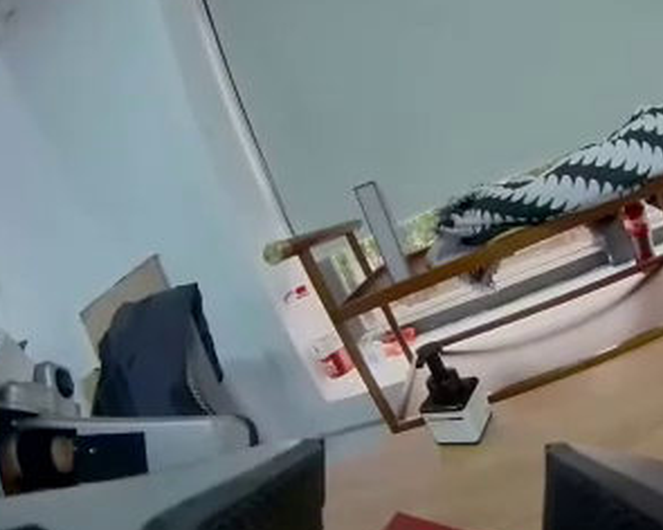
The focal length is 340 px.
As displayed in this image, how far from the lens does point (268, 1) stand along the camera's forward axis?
3.266 ft

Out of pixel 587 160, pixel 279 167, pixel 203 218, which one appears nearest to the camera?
pixel 587 160

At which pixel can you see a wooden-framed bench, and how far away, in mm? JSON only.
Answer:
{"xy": [598, 290], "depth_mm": 594}

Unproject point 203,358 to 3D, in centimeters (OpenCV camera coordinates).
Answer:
(-25.0, 17.4, 64.8)

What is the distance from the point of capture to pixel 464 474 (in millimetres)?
330

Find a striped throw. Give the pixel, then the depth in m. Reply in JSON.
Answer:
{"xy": [596, 178], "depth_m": 0.309}

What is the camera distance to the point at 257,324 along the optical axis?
3.200 feet

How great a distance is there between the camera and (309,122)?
1017 mm

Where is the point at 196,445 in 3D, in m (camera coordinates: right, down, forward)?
(-0.060, 0.074, 0.135)

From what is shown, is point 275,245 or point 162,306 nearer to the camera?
point 275,245

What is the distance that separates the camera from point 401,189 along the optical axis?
0.943 metres

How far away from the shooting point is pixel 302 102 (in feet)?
3.325

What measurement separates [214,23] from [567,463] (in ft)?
4.770

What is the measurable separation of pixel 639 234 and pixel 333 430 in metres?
0.998

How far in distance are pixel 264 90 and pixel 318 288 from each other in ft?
2.678

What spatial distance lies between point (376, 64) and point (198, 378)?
2.960 feet

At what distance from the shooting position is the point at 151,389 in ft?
1.899

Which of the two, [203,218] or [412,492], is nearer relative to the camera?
[412,492]

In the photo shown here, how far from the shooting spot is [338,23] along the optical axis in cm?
92.0
